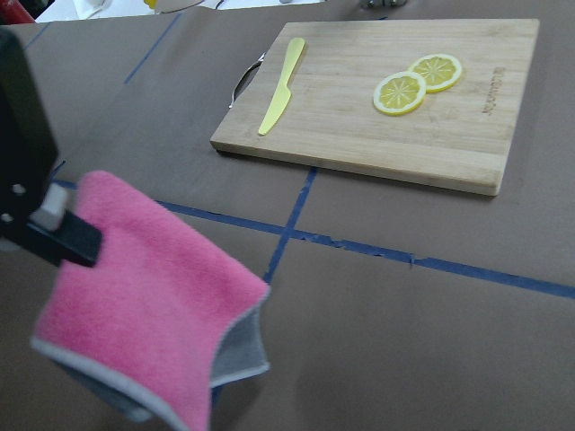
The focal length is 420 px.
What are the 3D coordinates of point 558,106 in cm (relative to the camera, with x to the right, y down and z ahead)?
(26.3, -10.5, 40.4)

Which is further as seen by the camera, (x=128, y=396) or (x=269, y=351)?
(x=269, y=351)

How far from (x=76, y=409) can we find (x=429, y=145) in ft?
1.36

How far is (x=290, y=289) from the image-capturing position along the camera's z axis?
38.5 centimetres

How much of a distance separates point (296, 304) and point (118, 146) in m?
0.38

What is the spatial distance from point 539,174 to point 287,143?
0.823 feet

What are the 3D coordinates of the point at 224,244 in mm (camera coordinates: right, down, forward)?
(-68, 32, 437)

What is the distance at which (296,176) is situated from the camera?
0.46 metres

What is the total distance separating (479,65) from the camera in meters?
0.45

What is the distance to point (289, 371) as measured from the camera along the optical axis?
0.34 meters

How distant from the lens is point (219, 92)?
0.59m

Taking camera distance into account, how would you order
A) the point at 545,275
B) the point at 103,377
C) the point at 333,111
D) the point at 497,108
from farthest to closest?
the point at 333,111 > the point at 497,108 > the point at 545,275 > the point at 103,377

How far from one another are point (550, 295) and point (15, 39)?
1.248 ft

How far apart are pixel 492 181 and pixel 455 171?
0.03m

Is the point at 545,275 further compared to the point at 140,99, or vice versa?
the point at 140,99

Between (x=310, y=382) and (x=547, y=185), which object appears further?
(x=547, y=185)

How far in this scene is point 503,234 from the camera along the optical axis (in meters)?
0.35

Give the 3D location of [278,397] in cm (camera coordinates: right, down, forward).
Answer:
(-0.9, 14.8, 33.5)

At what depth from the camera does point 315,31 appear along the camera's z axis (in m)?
0.57

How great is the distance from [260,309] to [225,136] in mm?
229

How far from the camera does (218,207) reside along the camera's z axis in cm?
47.0

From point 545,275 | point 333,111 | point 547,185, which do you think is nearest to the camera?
point 545,275

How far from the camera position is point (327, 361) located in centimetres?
33.9
